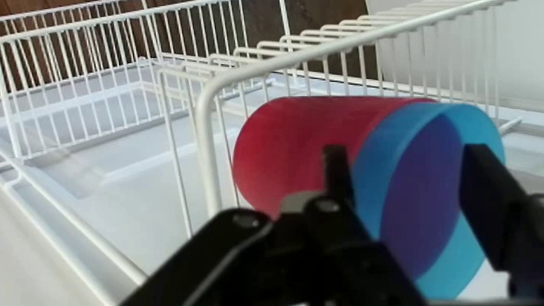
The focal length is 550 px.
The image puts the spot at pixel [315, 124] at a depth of 20 cm.
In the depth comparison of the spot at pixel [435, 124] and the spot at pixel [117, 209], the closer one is the spot at pixel [435, 124].
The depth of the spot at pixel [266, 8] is 118 cm.
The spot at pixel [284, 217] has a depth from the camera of 13 cm.
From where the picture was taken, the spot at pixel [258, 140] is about 23 cm away.
